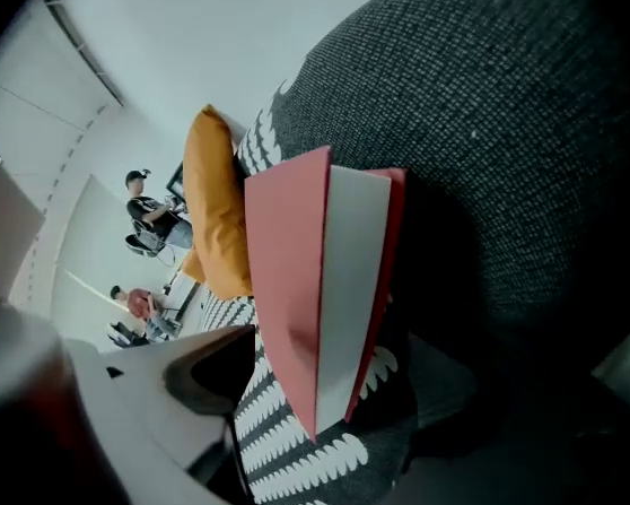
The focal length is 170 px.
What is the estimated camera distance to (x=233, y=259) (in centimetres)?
33.9

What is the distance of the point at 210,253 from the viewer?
1.156 feet

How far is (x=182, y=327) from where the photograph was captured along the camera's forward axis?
213.8 centimetres

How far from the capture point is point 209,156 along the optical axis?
0.334 metres

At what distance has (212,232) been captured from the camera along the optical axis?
13.24 inches

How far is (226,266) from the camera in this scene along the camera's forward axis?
343 millimetres

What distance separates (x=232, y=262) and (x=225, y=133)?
328 mm

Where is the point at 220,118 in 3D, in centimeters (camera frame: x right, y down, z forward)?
(-25.6, -35.0, 35.3)

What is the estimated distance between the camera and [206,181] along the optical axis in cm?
33.3

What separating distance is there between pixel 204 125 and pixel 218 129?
3.6 cm

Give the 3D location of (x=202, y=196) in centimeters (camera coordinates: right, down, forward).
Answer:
(-24.9, -12.2, 33.4)

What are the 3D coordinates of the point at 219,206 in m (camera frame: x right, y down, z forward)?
(-0.207, -0.098, 0.340)

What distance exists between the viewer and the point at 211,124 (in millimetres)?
336

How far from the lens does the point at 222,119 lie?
0.356 m
